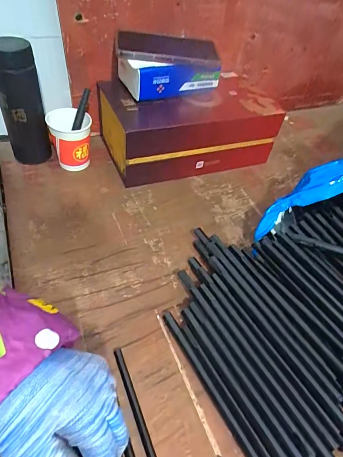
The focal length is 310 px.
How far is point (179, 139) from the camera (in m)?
0.536
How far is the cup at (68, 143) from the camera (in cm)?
54.2
